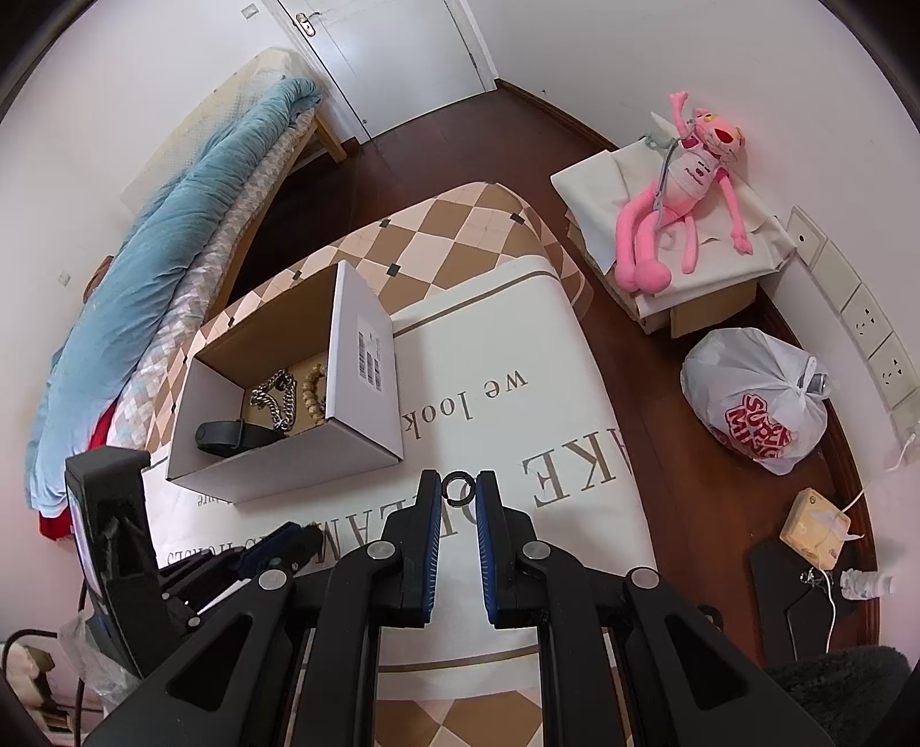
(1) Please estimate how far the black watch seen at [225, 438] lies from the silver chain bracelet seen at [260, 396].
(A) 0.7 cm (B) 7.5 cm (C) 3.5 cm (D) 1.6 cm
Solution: B
